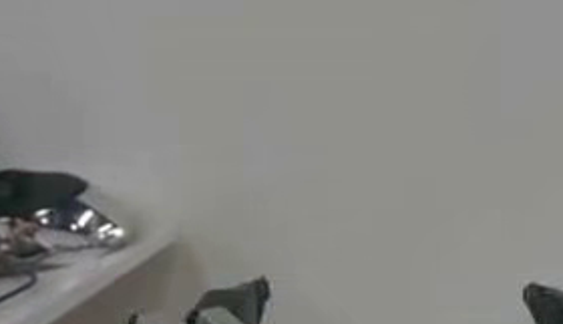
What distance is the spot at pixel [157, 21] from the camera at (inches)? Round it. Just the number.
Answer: 30
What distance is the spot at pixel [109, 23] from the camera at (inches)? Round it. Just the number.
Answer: 31
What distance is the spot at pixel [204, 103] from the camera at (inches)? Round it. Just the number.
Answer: 31
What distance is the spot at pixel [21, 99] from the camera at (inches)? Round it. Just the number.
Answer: 33
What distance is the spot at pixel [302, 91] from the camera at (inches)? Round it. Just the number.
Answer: 29
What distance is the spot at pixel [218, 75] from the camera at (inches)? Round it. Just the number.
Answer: 30
